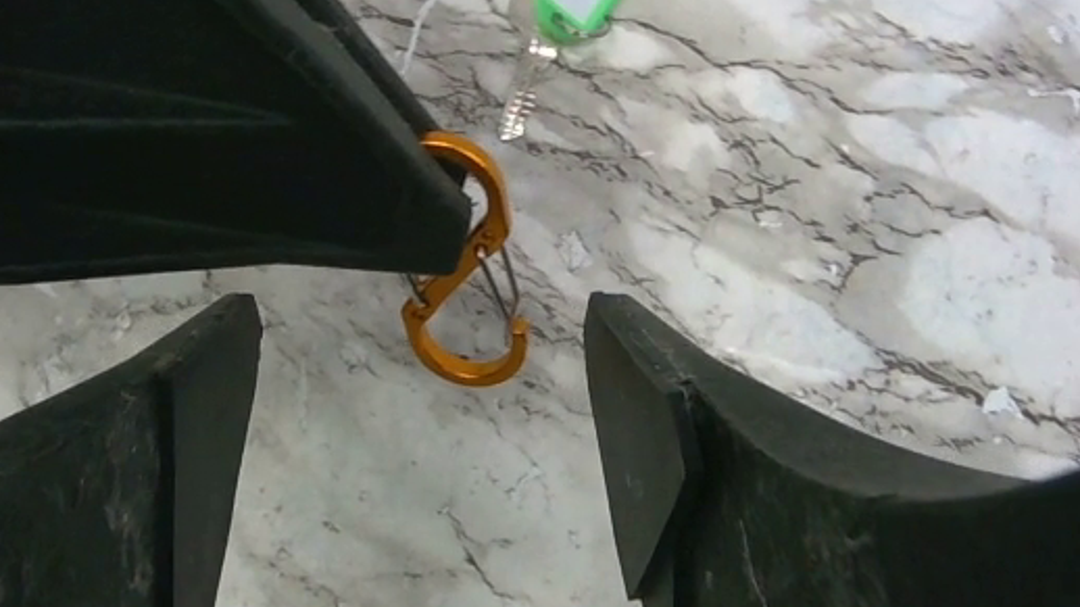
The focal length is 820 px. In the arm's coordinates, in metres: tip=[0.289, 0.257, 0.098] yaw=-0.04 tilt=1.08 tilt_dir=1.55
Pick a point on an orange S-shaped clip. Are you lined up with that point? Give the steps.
Orange S-shaped clip: at (488, 236)
Going straight down, the gripper lands at: (422, 310)
Gap right in the image ≈ 0.013 m
Gap up in the image ≈ 0.011 m
Image right, in the arm's axes = (cos(yaw), sin(yaw)) = (cos(-0.04), sin(-0.04)) = (0.999, -0.040)
Image up, in the arm's axes = (-sin(yaw), cos(yaw)) = (0.040, 0.999)
Move = gap right · image right + gap up · image up = 0.013 · (0.999, -0.040) + 0.011 · (0.040, 0.999) = (0.013, 0.010) m
Goal = tip + move = (0.289, 0.257) + (0.013, 0.010) = (0.302, 0.267) m
Distance to move = √(0.013² + 0.010²) = 0.016 m
Lined up (within 0.02 m)? 0.016 < 0.02, so yes
